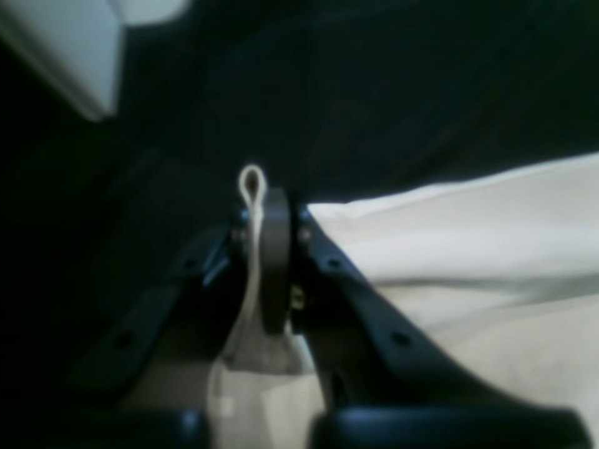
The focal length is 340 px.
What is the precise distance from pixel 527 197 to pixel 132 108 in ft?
0.97

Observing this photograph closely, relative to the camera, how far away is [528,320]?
0.19m

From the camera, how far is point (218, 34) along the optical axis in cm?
29.4

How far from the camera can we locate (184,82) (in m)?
0.28

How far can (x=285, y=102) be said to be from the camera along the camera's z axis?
0.889ft

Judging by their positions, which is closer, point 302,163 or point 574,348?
point 574,348

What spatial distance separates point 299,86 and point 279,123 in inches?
1.40

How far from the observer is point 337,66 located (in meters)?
0.28

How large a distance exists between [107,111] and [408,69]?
24.6 centimetres

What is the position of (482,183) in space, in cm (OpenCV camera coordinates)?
(10.8, -2.4, 21.4)

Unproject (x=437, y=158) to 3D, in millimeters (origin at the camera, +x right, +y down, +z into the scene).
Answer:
(94, -46, 244)

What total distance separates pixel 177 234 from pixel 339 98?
16.2cm

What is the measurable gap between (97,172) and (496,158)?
0.30 meters

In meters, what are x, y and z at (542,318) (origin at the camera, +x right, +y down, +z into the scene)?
(0.126, 0.049, 0.188)

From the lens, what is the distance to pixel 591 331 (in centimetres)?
18.9

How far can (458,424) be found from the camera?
4.5 cm

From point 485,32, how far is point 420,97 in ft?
0.24

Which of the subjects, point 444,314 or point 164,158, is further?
point 164,158

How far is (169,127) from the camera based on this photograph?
0.27 metres

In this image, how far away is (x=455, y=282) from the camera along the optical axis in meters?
0.19
